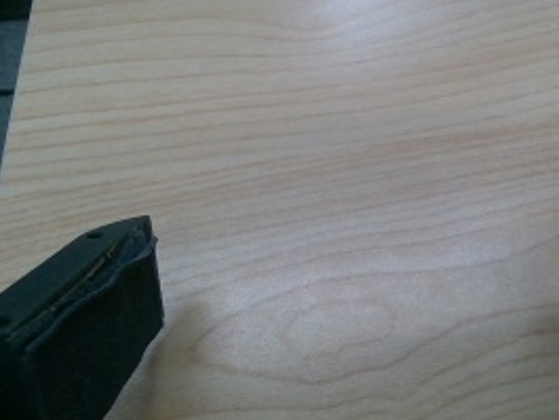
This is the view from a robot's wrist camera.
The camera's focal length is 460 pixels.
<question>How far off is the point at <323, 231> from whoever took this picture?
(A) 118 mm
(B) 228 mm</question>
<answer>A</answer>
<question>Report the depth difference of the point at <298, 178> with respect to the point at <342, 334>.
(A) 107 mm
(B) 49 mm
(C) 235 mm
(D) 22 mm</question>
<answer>D</answer>
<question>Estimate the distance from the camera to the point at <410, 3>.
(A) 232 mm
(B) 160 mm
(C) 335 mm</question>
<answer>B</answer>
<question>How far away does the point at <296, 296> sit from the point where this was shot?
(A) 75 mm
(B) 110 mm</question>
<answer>B</answer>
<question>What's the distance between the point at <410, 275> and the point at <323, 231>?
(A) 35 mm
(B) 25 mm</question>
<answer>B</answer>
